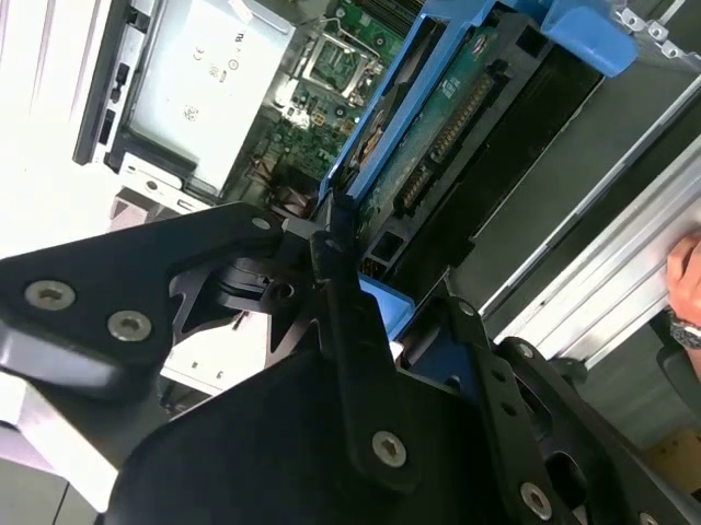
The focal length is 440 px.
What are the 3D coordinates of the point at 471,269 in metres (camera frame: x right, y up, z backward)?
(0.124, -0.010, -0.438)

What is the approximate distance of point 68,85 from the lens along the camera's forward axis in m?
0.448

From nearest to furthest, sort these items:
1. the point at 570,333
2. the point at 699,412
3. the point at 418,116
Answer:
1. the point at 418,116
2. the point at 570,333
3. the point at 699,412

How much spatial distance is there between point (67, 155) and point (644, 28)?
55.1cm

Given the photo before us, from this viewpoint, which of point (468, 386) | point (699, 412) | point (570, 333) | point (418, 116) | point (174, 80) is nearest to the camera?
point (468, 386)

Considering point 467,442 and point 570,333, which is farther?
point 570,333

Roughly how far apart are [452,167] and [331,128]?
0.340 meters

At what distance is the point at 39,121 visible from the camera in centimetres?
46.9

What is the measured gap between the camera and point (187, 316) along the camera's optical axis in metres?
0.100

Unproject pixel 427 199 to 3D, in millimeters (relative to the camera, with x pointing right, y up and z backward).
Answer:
(23, 18, -128)

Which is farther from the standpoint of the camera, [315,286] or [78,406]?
[315,286]

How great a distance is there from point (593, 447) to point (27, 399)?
110 mm

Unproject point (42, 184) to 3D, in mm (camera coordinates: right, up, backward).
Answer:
(-363, 89, -508)

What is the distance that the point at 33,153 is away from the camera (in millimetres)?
488

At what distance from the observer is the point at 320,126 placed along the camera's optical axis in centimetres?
44.1

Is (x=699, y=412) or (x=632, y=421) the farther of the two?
(x=632, y=421)

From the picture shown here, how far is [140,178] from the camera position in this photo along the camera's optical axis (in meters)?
0.315

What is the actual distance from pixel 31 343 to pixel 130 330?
1.3 centimetres

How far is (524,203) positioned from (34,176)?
545mm

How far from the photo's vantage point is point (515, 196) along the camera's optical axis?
443mm

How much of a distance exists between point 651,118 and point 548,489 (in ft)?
1.015

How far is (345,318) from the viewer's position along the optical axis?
0.090 metres

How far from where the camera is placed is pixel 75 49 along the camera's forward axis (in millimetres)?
429
